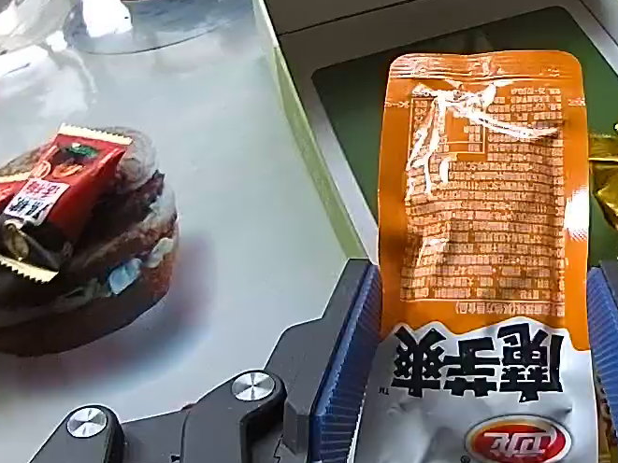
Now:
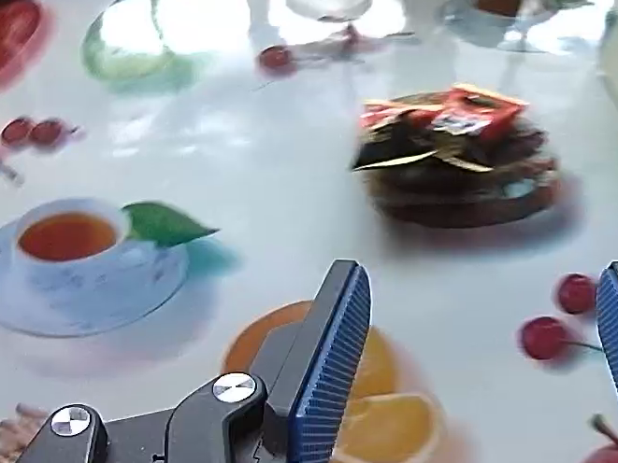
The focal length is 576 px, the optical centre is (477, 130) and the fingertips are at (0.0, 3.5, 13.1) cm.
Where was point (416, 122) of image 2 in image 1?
out of view
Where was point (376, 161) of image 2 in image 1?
out of view
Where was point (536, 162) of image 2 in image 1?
[147, 229]
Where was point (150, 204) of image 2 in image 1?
out of view
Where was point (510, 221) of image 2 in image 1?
[113, 331]
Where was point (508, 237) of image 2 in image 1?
[107, 357]
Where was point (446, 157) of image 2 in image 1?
[14, 262]
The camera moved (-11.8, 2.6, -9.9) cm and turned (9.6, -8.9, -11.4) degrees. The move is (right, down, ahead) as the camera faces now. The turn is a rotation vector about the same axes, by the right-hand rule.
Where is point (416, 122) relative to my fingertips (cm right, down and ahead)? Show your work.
In image 1: out of view, so can't triangulate
Depth by eye: about 25.3 cm
Right of the camera = (x - centre x) * depth / focal length = (416 - 477) * 25.3 / 576 = -2.7 cm
Down from the camera = (y - centre y) * depth / focal length = (122 - 130) * 25.3 / 576 = -0.4 cm
From the fingertips = (right, down, depth) - fingertips = (-2.7, -0.4, 25.3) - (0.0, 3.5, 13.1) = (-2.7, -3.9, 12.2) cm
Is that point where the fingertips would close? no
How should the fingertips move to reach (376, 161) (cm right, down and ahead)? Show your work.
In image 1: out of view, so can't triangulate
Depth by eye: about 23.3 cm
Right of the camera = (x - centre x) * depth / focal length = (376 - 477) * 23.3 / 576 = -4.1 cm
Down from the camera = (y - centre y) * depth / focal length = (161 - 130) * 23.3 / 576 = 1.3 cm
From the fingertips = (right, down, depth) - fingertips = (-4.1, 1.3, 23.3) - (0.0, 3.5, 13.1) = (-4.1, -2.2, 10.2) cm
Is that point where the fingertips would close? no
